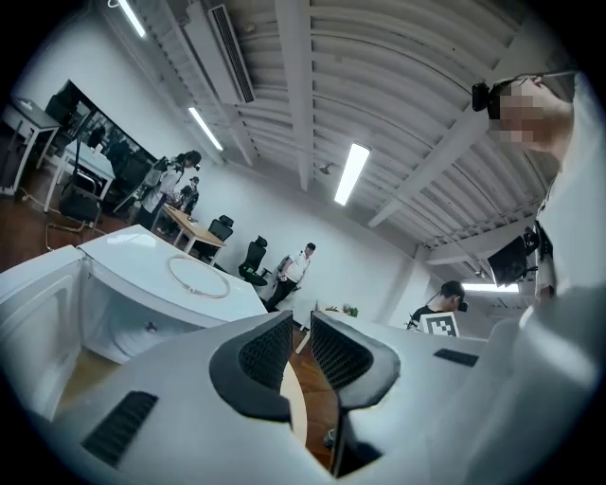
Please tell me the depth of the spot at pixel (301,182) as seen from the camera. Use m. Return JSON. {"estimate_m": 3.028}
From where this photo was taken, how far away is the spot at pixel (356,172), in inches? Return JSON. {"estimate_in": 59.9}
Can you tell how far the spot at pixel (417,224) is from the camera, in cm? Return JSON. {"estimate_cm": 241.3}
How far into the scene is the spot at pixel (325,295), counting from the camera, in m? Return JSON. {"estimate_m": 2.824}
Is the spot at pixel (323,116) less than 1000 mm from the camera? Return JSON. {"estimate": false}
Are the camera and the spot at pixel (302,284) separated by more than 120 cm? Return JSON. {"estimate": true}
